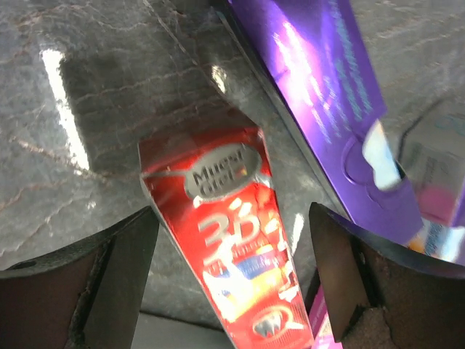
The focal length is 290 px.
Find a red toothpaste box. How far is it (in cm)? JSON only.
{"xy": [232, 276], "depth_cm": 16.1}
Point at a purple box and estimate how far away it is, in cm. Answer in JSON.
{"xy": [320, 94], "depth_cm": 11.5}
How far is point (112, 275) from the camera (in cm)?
9.3
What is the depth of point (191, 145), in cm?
12.4
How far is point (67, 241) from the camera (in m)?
0.16
